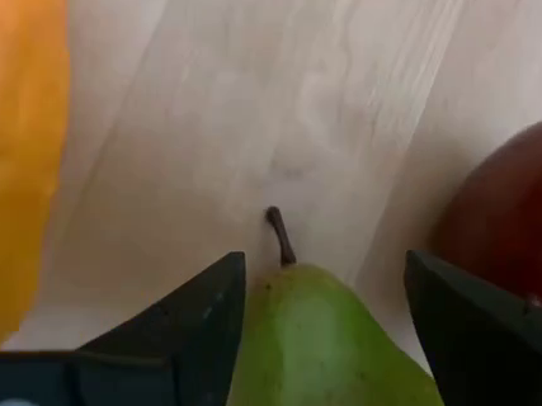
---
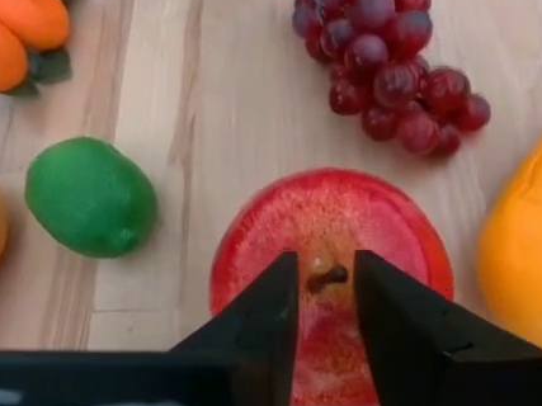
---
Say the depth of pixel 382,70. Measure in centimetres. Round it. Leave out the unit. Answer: 16
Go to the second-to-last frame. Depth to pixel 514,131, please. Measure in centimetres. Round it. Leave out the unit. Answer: 16
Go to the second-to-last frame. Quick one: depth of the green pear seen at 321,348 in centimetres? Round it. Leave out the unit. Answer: 10
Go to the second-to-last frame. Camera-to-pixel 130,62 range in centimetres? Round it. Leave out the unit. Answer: 11
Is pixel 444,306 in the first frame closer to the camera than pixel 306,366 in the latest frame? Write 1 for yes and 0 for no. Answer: 1
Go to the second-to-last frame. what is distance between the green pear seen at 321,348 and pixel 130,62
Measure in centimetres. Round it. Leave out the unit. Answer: 9
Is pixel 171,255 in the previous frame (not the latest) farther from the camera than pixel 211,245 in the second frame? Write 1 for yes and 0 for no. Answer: 0
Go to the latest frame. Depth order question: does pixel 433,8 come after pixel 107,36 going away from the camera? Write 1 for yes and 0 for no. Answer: 0
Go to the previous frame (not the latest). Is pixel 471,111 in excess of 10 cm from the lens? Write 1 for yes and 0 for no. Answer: 1
